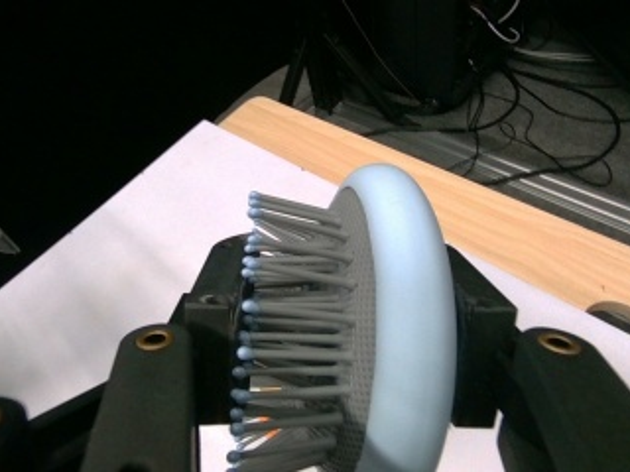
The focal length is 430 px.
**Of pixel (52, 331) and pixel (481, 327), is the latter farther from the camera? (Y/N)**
N

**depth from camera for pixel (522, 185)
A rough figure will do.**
Pixel (522, 185) sits about 4 feet away.

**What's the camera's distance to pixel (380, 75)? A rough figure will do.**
Around 5 feet.

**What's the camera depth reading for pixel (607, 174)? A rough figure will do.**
4 feet, roughly.

